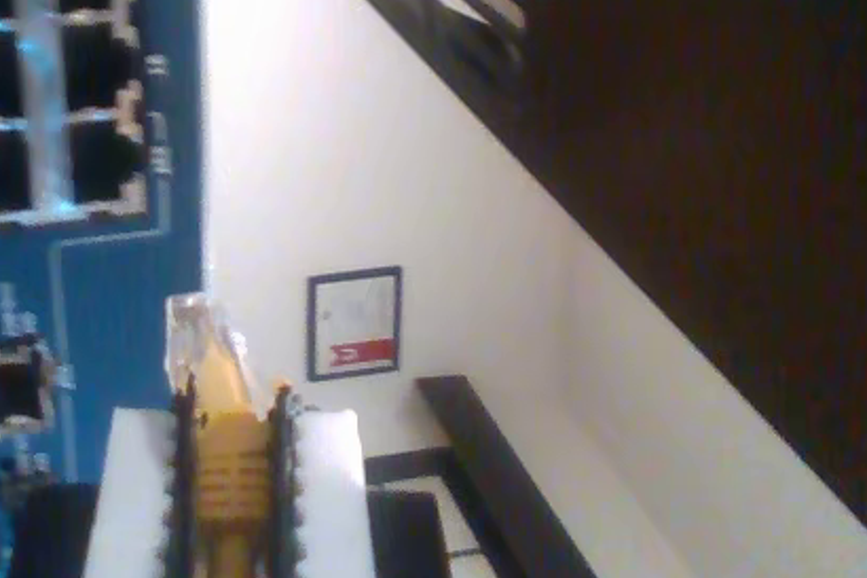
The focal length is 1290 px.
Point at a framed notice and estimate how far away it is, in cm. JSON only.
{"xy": [349, 305], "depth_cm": 391.7}
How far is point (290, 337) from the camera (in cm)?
376.9
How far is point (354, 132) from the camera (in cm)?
325.9
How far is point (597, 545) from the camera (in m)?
3.623
